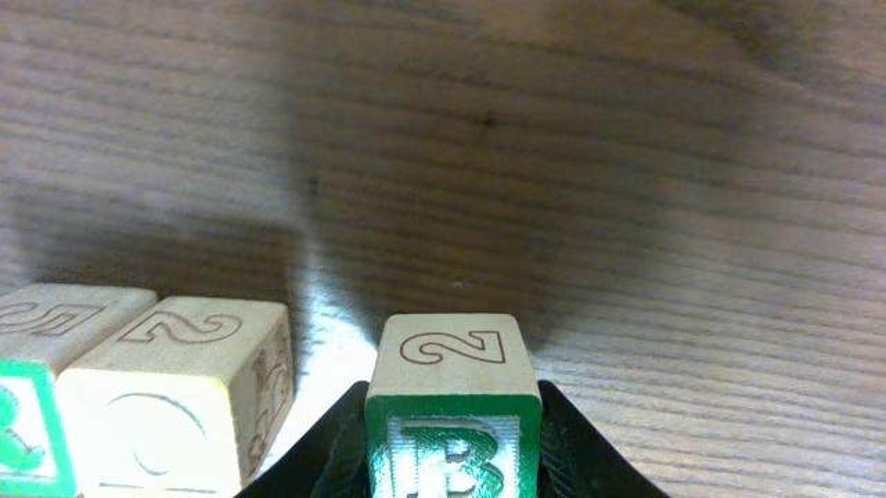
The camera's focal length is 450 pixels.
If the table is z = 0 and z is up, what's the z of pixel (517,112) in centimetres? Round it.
0 cm

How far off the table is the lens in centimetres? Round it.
9 cm

